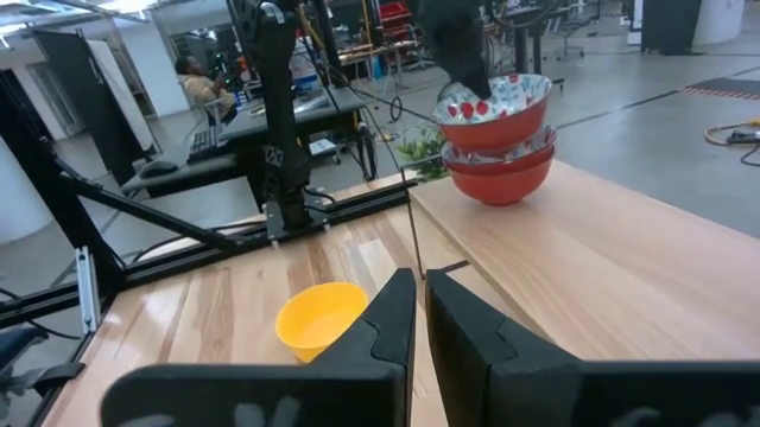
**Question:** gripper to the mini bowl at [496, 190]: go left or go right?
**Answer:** right

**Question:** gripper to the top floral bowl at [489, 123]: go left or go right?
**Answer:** right

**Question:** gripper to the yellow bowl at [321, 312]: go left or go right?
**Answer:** left

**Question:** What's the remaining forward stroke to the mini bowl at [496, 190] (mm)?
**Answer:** around 290 millimeters

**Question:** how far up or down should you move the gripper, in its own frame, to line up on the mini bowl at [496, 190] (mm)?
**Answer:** 61 millimeters down

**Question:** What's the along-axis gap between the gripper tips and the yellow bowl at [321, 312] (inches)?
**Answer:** around 13.5 inches

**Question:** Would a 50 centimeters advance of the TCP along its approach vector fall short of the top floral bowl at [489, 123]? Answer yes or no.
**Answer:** no

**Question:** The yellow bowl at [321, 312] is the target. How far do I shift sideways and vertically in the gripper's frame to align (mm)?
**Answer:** 93 millimeters left, then 247 millimeters down

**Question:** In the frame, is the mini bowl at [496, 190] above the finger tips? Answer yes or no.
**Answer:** yes

